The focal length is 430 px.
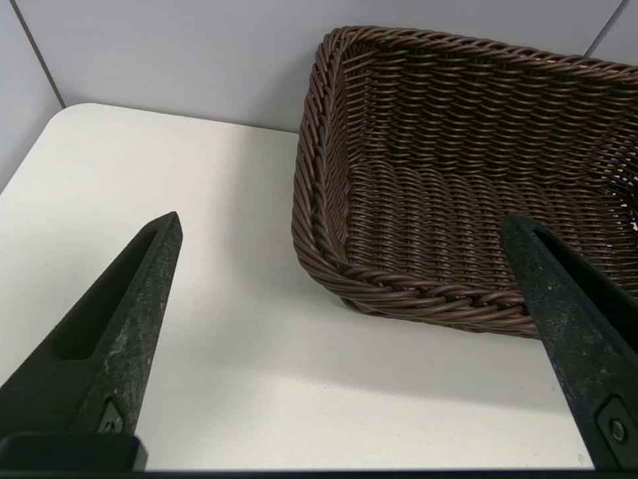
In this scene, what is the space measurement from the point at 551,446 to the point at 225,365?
20.0 centimetres

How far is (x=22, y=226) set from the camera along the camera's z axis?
295 mm

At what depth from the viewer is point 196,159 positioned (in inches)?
13.58

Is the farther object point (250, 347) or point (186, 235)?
point (186, 235)

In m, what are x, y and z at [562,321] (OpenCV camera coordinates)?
(0.052, 0.017, 0.093)

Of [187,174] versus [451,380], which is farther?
[187,174]

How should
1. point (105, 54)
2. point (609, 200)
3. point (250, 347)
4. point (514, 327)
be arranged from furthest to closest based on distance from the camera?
point (609, 200) → point (105, 54) → point (250, 347) → point (514, 327)

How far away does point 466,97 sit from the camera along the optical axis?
308mm

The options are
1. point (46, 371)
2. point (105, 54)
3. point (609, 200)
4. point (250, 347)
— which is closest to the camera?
point (46, 371)

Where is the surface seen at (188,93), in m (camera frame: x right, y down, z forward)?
(-0.109, -0.122, 0.352)

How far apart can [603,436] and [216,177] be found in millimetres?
303

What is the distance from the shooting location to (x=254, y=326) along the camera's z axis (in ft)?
0.908

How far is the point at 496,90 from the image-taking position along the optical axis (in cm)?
30.2

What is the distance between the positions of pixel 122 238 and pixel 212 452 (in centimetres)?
15.7

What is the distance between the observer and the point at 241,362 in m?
0.263

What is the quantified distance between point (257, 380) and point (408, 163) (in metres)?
0.205

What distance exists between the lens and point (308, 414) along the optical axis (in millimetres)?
252

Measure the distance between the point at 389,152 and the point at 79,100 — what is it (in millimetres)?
274

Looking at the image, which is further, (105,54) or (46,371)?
(105,54)

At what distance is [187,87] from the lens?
1.139 ft

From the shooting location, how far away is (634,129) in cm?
31.9

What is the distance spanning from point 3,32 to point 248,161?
19.5cm

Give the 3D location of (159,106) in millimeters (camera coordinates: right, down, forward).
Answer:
(-139, -116, 366)
